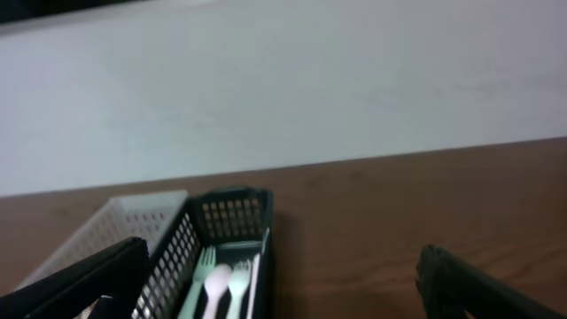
Sideways adjustment for the white fork at (207, 260) in inches? Round it. Digits only. Use signs: + is right.

-4

Project the fingertip-to-white fork at (207, 260) vector onto the approach axis: how long is it in inches? Round it. Digits only.

9

